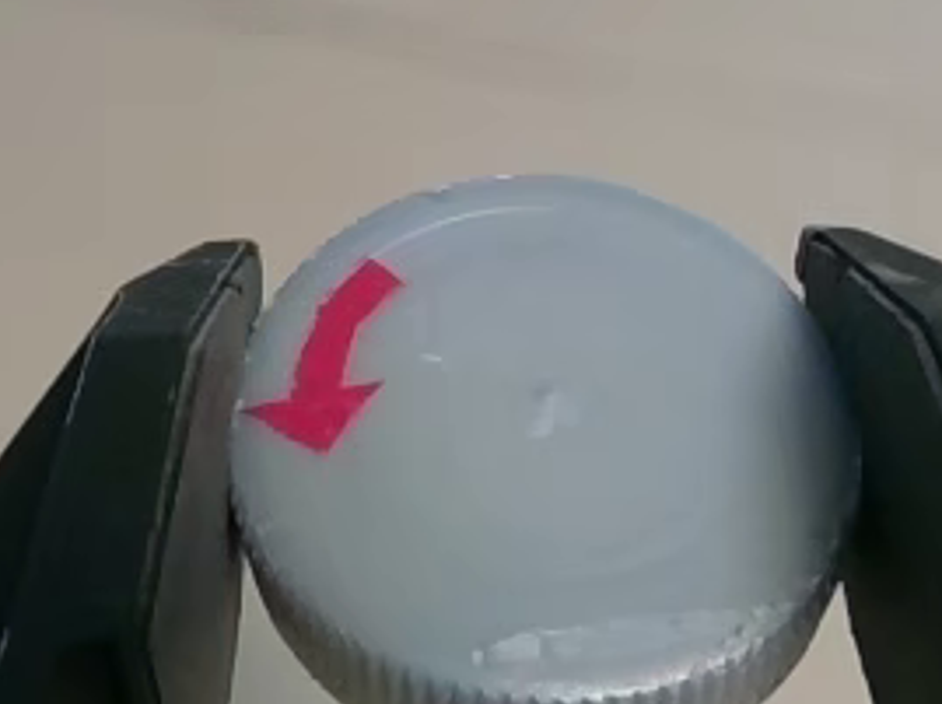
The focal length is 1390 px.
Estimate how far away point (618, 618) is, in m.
0.093
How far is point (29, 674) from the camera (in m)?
0.074
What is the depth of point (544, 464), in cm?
10.1
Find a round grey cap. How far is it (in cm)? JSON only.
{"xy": [548, 460], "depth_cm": 10.1}
